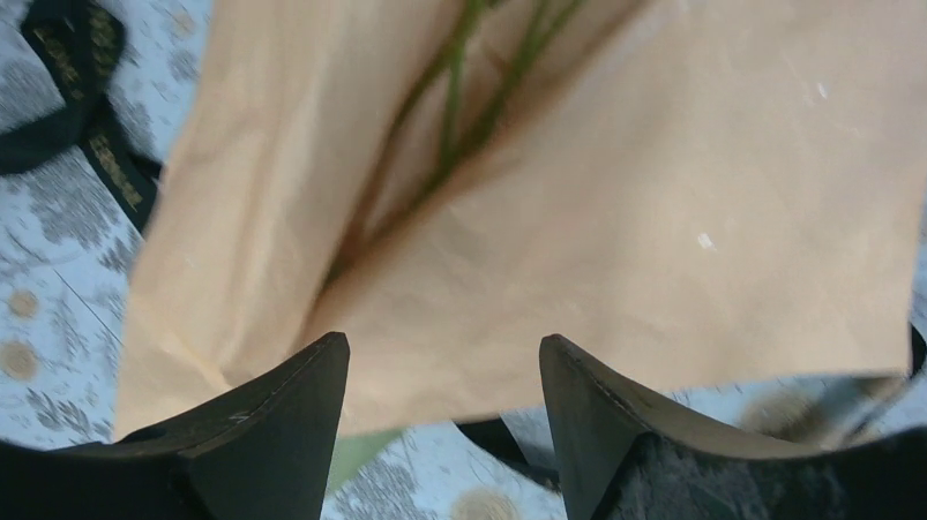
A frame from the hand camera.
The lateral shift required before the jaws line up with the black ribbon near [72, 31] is 8.3 inches to the left.
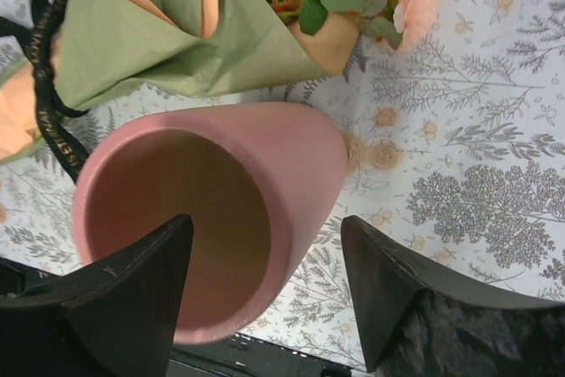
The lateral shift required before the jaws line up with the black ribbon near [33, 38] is 9.5 inches to the left.
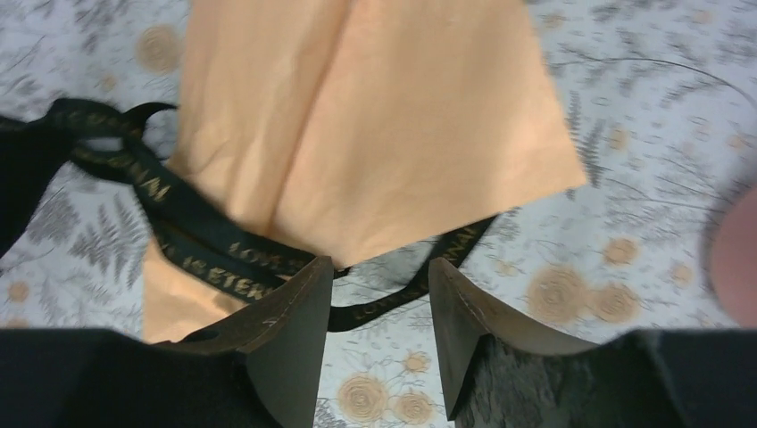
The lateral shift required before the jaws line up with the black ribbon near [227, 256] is 3.5 inches to the left.
